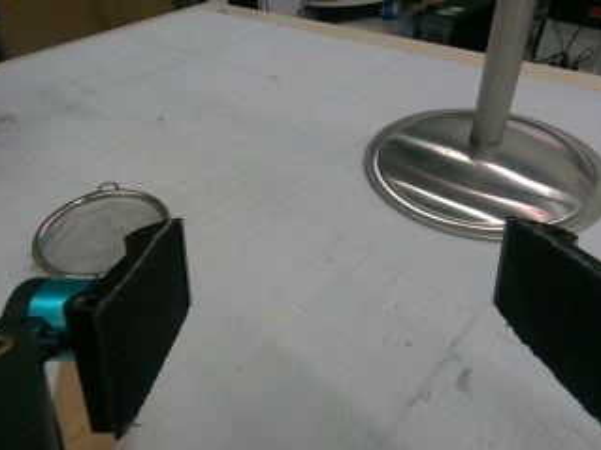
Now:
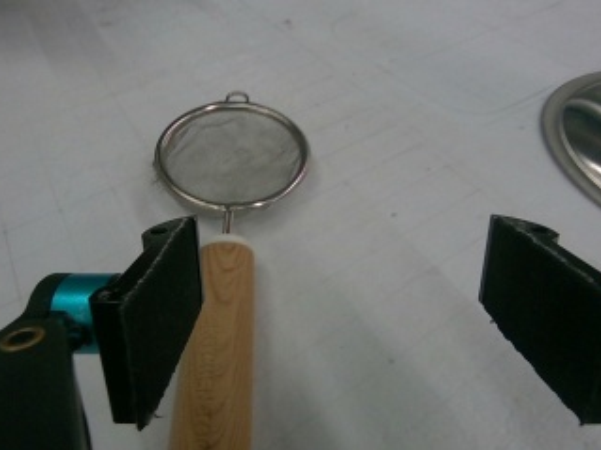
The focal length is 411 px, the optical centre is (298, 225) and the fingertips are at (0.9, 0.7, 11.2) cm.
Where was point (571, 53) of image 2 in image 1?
[388, 105]
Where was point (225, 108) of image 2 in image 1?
[93, 198]
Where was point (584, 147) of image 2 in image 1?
[395, 173]
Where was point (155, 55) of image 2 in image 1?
[42, 164]
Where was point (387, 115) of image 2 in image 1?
[241, 179]
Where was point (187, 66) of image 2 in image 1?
[71, 169]
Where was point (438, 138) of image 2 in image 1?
[282, 189]
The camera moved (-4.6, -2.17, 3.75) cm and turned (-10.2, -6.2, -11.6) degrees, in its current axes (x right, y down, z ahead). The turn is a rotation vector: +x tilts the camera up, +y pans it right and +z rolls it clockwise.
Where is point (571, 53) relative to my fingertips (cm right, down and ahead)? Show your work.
In image 1: (388, 105)
Lens distortion: small
With the camera's turn undone = (388, 105) rotated by (10.2, 6.2, 11.6) degrees = (477, 43)
Shift in x = 477 - 571 = -94 px
Pixels from centre = 477 - 298 = 179 px
Depth = (focal length * move right - pixels from centre * move ahead) / shift = (411 * (-4.6) - 179 * 3.75) / (-94) = (-1890.6 - 671.25) / (-94) = -2561.85 / (-94) = 27.3 cm
Right of the camera ≈ 18.4 cm
Down from the camera ≈ -11.5 cm
Offset = (right, down, depth) - fingertips = (18.4, -11.5, 27.3) - (0.9, 0.7, 11.2) = (17.5, -12.2, 16.1) cm
Between the fingers? no
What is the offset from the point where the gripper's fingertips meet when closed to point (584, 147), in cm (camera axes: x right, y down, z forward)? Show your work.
In image 1: (395, 173)
Lens distortion: small
With the camera's turn undone = (395, 173) rotated by (10.2, 6.2, 11.6) degrees = (465, 121)
Shift in x = 465 - 584 = -119 px
Pixels from centre = 465 - 298 = 167 px
Depth = (focal length * move right - pixels from centre * move ahead) / shift = (411 * (-4.6) - 167 * 3.75) / (-119) = (-1890.6 - 626.25) / (-119) = -2516.85 / (-119) = 21.1 cm
Right of the camera = (x - centre x) * depth / focal length = (584 - 298) * 21.1 / 411 = 14.7 cm
Down from the camera = (y - centre y) * depth / focal length = (147 - 225) * 21.1 / 411 = -4.0 cm
Offset = (right, down, depth) - fingertips = (14.7, -4.0, 21.1) - (0.9, 0.7, 11.2) = (13.8, -4.7, 9.9) cm
Between the fingers? no
